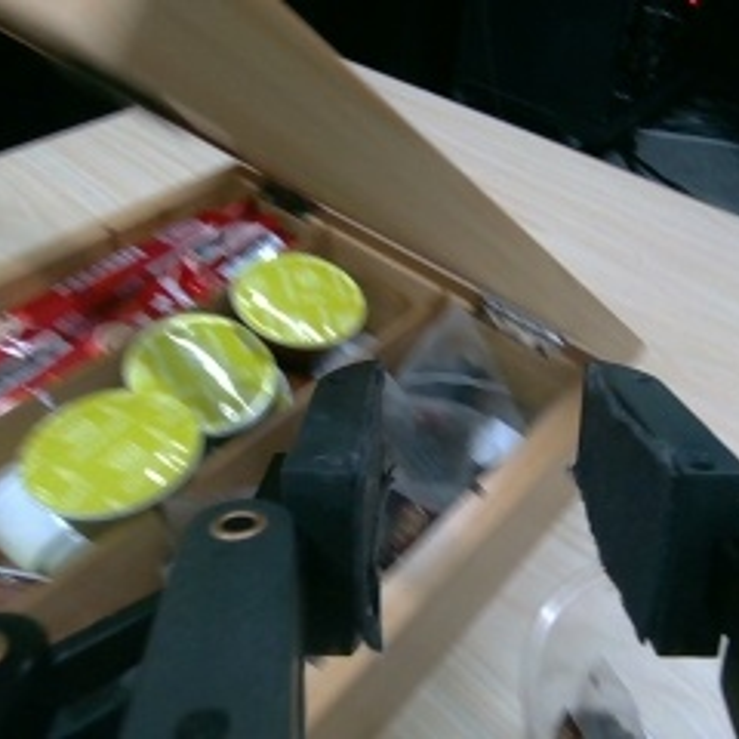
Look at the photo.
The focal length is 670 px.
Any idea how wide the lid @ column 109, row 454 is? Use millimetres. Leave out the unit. 53
